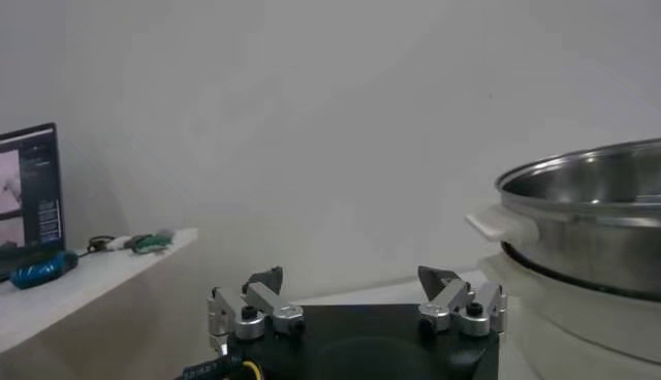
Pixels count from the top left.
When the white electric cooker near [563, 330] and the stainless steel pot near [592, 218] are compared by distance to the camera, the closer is the stainless steel pot.
